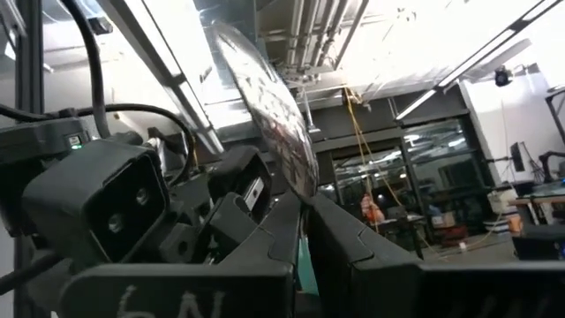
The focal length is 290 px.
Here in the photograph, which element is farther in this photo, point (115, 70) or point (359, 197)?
point (359, 197)

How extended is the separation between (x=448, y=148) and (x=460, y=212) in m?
1.098

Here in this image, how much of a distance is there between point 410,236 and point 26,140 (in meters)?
4.779

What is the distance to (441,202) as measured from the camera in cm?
477.5

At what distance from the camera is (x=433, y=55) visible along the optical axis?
3863 mm

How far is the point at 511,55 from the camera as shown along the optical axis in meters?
4.334

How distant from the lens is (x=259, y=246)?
0.211 feet

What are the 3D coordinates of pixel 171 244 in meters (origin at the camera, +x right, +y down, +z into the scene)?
(-0.059, 0.048, 0.156)

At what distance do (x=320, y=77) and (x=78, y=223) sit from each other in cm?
415.7

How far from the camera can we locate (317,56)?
11.732 ft

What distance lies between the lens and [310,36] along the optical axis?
3223 mm

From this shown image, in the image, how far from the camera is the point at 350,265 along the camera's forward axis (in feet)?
0.204

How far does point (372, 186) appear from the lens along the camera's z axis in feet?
15.537

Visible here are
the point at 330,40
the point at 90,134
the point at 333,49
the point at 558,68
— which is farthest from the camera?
the point at 558,68

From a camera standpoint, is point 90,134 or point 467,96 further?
point 467,96

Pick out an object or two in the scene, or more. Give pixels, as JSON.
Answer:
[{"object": "shiny bowl", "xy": [264, 105]}, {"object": "teal handle", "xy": [304, 260]}]

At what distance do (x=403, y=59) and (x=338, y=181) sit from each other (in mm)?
2069

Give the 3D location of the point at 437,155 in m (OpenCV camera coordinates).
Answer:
(2.731, -0.001, 4.936)
